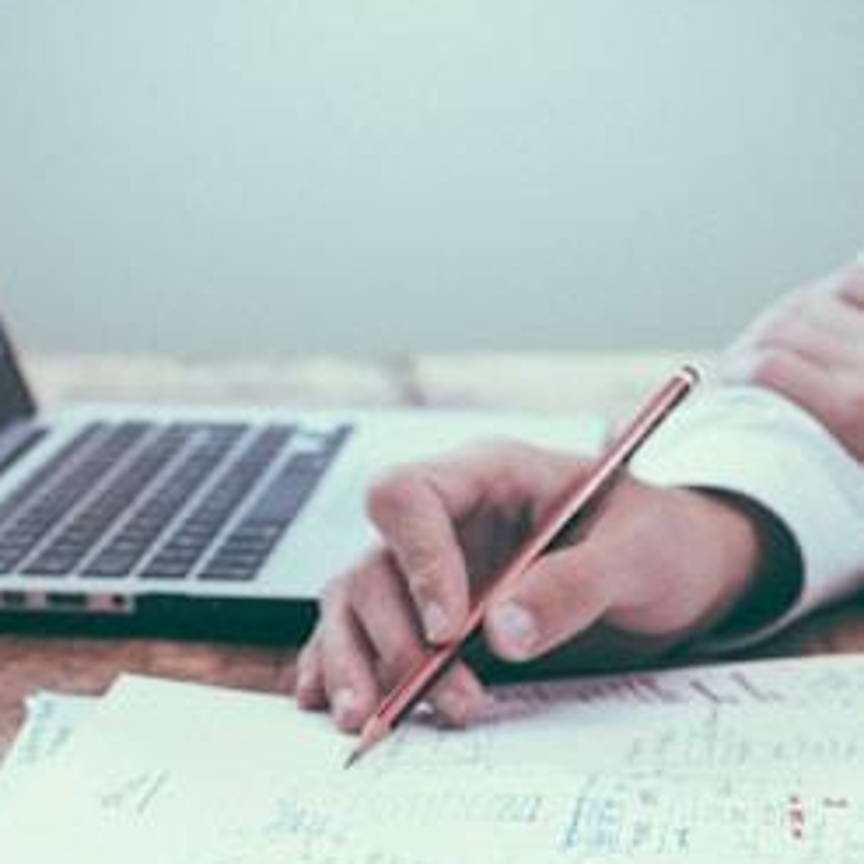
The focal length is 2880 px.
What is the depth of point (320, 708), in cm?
77.5
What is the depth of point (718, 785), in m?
0.714
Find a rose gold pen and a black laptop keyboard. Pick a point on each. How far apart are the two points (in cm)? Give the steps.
Rose gold pen: at (529, 557), depth: about 77.3 cm
Black laptop keyboard: at (152, 505), depth: about 91.8 cm
Difference across the image: about 11.6 cm
Depth difference = 91.8 - 77.3 = 14.5 cm
Total distance = sqrt(difference across the image^2 + depth difference^2) = sqrt(11.6^2 + 14.5^2) = 18.6 cm
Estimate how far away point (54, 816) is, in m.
0.712
